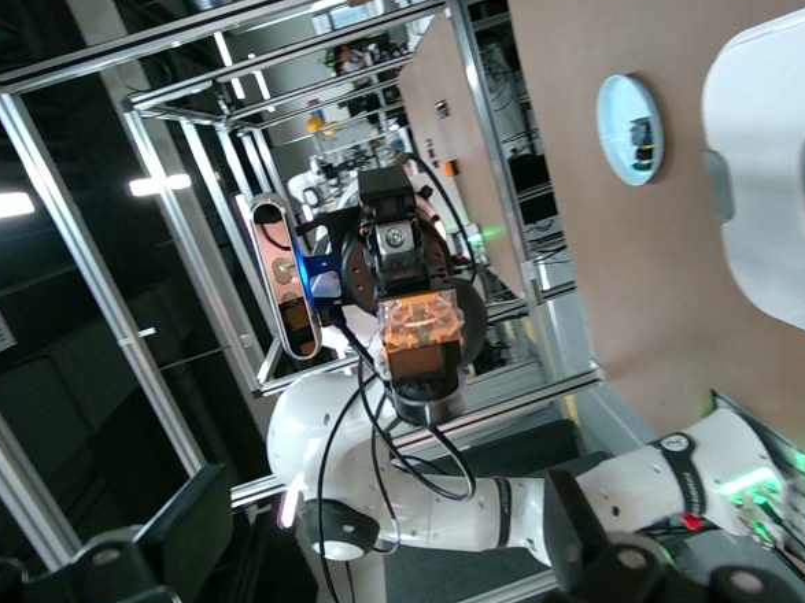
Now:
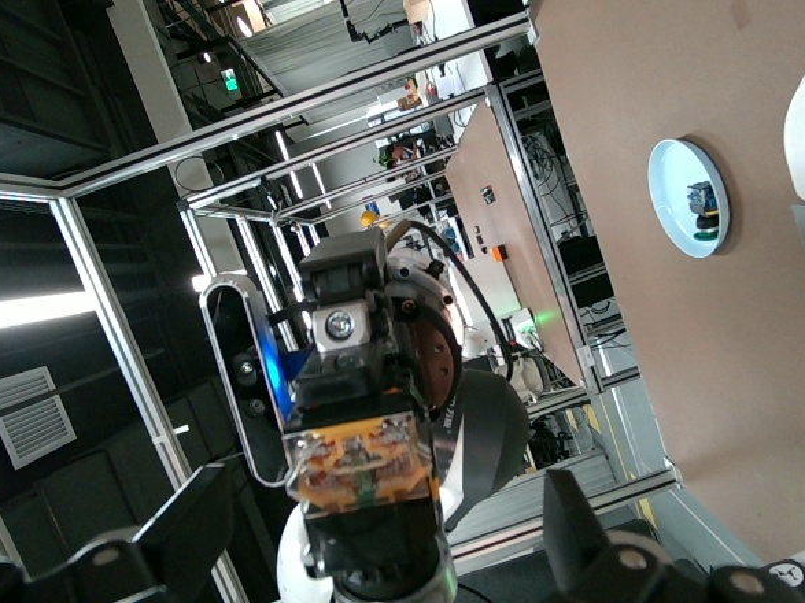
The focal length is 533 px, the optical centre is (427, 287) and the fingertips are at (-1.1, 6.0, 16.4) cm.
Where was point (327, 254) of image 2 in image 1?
[378, 187]
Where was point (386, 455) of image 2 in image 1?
[437, 315]
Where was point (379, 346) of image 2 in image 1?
[418, 251]
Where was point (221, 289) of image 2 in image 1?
[262, 206]
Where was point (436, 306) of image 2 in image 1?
[431, 223]
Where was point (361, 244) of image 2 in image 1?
[402, 180]
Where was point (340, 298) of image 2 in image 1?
[390, 218]
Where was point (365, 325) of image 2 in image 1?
[412, 237]
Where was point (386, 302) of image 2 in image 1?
[415, 221]
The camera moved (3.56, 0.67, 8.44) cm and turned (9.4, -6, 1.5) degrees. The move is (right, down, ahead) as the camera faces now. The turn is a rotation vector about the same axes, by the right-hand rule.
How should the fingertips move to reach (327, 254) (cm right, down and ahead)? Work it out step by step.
In image 1: (378, 187)
Lens distortion: small
Corrected for the turn = (378, 187) rotated by (-9.4, 6, -1.5) degrees = (433, 276)
Shift in x = 433 − 327 = 106 px
Pixels from centre = 433 − 427 = 6 px
Depth = (focal length × move right − pixels from centre × move ahead) ÷ shift = (533 × 3.56 − 6 × 8.44) ÷ 106 = (1897.48 − 50.64) ÷ 106 = 1846.84 ÷ 106 = 17.4 cm
Right of the camera = (x − centre x) × depth ÷ focal length = (327 − 427) × 17.4 ÷ 533 = -3.3 cm
Down from the camera = (y − centre y) × depth ÷ focal length = (254 − 287) × 17.4 ÷ 533 = -1.1 cm
From the fingertips = (right, down, depth) − fingertips = (-3.3, -1.1, 17.4) − (-1.1, 6.0, 16.4) = (-2.2, -7.1, 1.0) cm
Between the fingers? no
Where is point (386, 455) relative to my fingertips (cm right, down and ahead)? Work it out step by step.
In image 1: (437, 315)
Lens distortion: small
Corrected for the turn = (437, 315) rotated by (-9.4, 6, -1.5) degrees = (496, 404)
Shift in x = 496 − 386 = 110 px
Pixels from centre = 496 − 427 = 69 px
Depth = (focal length × move right − pixels from centre × move ahead) ÷ shift = (533 × 3.56 − 69 × 8.44) ÷ 110 = (1897.48 − 582.36) ÷ 110 = 1315.12 ÷ 110 = 12.0 cm
Right of the camera = (x − centre x) × depth ÷ focal length = (386 − 427) × 12.0 ÷ 533 = -0.9 cm
Down from the camera = (y − centre y) × depth ÷ focal length = (455 − 287) × 12.0 ÷ 533 = 3.8 cm
From the fingertips = (right, down, depth) − fingertips = (-0.9, 3.8, 12.0) − (-1.1, 6.0, 16.4) = (0.2, -2.2, -4.4) cm
Between the fingers? no
